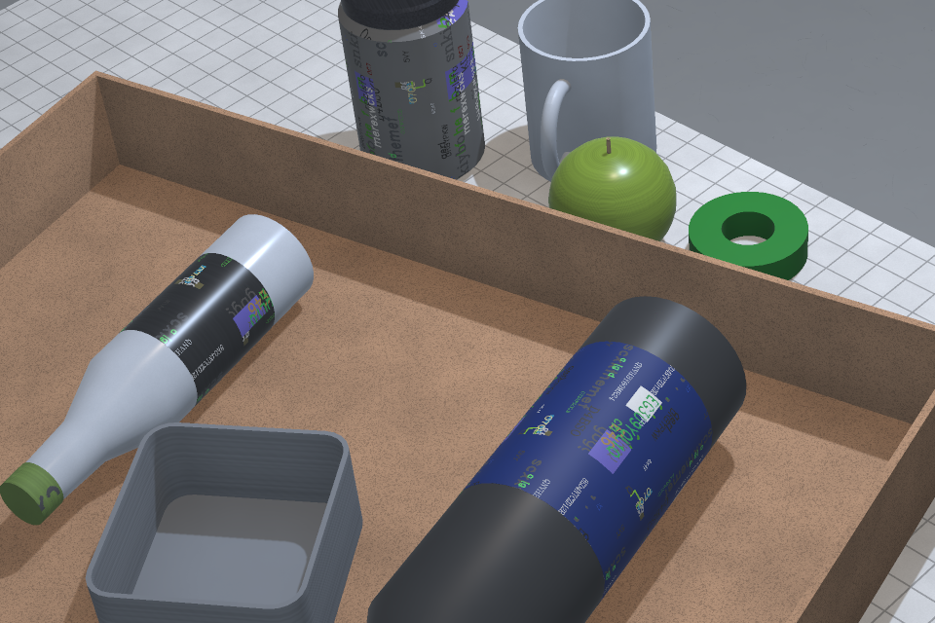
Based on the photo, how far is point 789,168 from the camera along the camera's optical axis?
106.34 inches

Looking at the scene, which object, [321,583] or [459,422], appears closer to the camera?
[321,583]

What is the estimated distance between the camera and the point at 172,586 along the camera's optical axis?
1110 mm

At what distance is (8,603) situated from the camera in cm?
111.7

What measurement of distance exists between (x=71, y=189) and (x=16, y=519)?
0.28 m

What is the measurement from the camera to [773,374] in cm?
118.5

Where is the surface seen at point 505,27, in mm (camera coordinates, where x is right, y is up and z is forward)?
(55, 407, 3014)

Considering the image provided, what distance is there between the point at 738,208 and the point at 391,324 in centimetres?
22.4

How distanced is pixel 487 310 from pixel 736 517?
225 millimetres

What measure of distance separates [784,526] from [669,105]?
1.77 metres

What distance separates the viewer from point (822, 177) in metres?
2.68

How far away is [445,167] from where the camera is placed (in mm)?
1344

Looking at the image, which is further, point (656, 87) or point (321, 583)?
point (656, 87)

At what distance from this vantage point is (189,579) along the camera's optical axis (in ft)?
3.65

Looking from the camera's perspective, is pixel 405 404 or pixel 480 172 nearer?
pixel 405 404

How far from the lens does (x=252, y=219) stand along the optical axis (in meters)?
1.25

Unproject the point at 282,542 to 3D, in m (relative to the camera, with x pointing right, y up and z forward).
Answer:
(-0.099, -0.124, 1.126)
